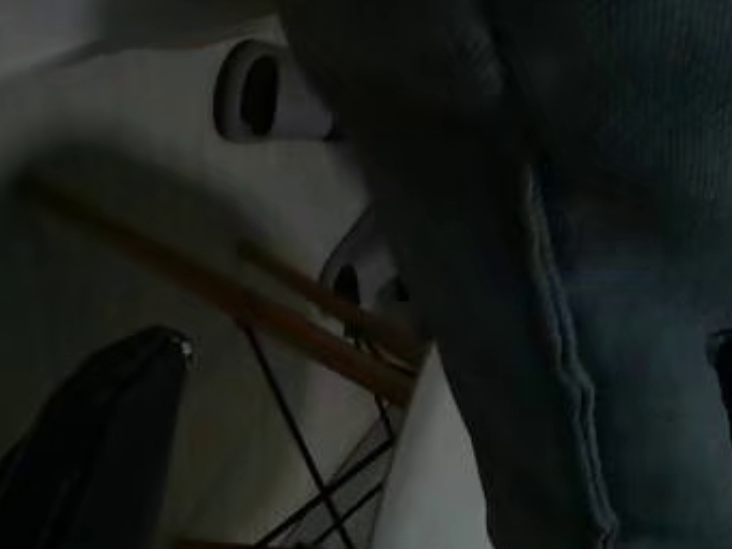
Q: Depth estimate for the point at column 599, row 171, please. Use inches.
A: 4
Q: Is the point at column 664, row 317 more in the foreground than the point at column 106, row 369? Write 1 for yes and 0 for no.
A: 0
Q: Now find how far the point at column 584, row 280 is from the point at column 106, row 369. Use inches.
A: 3
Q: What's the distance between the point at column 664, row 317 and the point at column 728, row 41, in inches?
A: 2
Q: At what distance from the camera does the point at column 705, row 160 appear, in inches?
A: 4
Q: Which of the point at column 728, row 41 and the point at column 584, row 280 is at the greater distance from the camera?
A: point at column 584, row 280
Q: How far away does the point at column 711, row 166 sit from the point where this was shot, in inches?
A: 4
